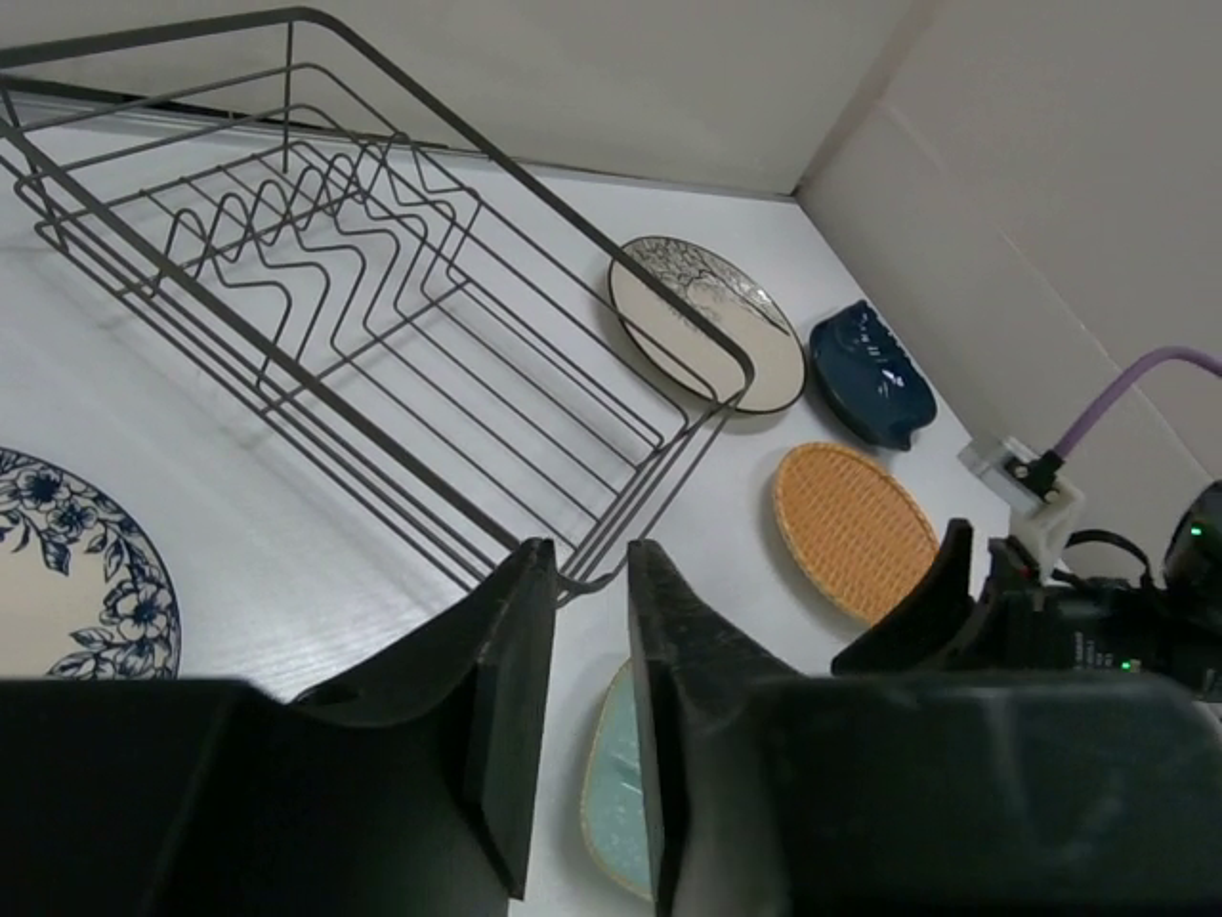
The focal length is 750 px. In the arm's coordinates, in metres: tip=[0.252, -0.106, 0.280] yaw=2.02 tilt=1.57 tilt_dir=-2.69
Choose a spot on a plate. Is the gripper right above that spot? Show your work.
Plate: at (86, 593)
Where the gripper would land: (344, 841)
Gap right in the image ≈ -0.141 m
Gap up in the image ≈ 0.092 m
Image right, in the arm's axes = (cos(yaw), sin(yaw)) = (cos(2.02), sin(2.02)) = (-0.434, 0.901)
Image up, in the arm's axes = (-sin(yaw), cos(yaw)) = (-0.901, -0.434)
Move = gap right × image right + gap up × image up = -0.141 × (-0.434, 0.901) + 0.092 × (-0.901, -0.434) = (-0.022, -0.167) m
Goal = tip + move = (0.252, -0.106) + (-0.022, -0.167) = (0.230, -0.273) m
Distance to move = √((-0.022)² + (-0.167)²) = 0.168 m
Lined up (within 0.02 m)? 0.168 ≥ 0.02, so no
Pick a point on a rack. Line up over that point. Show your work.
Rack: at (422, 339)
Where the gripper would land: (344, 841)
Gap right in the image ≈ -0.019 m (measured in the arm's xy plane; from this camera angle, the point appears right of the landing spot)
Gap up in the image ≈ 0.332 m
Image right, in the arm's axes = (cos(yaw), sin(yaw)) = (cos(2.02), sin(2.02)) = (-0.434, 0.901)
Image up, in the arm's axes = (-sin(yaw), cos(yaw)) = (-0.901, -0.434)
Move = gap right × image right + gap up × image up = -0.019 × (-0.434, 0.901) + 0.332 × (-0.901, -0.434) = (-0.291, -0.161) m
Goal = tip + move = (0.252, -0.106) + (-0.291, -0.161) = (-0.039, -0.267) m
Distance to move = √((-0.291)² + (-0.161)²) = 0.333 m
Lined up to begin with (within 0.02 m)? 0.333 ≥ 0.02, so no
